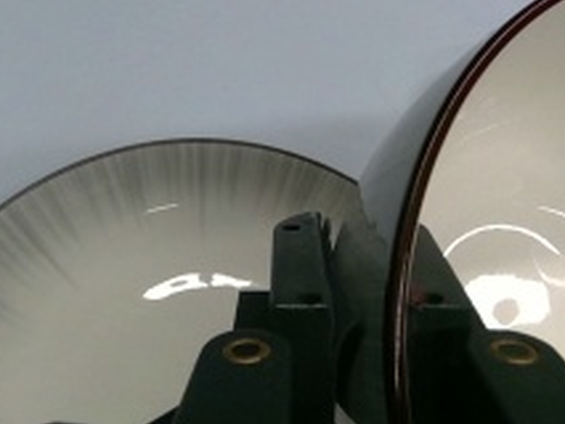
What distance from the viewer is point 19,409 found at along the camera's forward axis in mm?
211

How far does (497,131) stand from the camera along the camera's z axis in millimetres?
163

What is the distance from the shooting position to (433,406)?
0.080m

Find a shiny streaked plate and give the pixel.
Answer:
(86, 314)

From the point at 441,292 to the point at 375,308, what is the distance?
0.011m

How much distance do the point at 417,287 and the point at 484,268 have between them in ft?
0.330

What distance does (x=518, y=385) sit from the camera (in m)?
0.068

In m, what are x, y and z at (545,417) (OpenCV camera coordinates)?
(0.029, 0.023, 0.062)

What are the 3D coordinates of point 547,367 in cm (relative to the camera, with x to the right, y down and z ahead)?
(3.3, 1.9, 7.1)

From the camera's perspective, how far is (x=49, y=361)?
8.60 inches

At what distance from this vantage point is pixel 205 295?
0.795 ft

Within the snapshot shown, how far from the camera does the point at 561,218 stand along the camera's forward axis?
180 millimetres

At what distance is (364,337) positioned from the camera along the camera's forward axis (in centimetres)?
8.5

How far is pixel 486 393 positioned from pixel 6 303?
19.5 cm

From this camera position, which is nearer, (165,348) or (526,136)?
(526,136)

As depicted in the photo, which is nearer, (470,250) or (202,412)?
(202,412)

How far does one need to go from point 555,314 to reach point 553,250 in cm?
2.0

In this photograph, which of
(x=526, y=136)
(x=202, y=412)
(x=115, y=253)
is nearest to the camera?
(x=202, y=412)
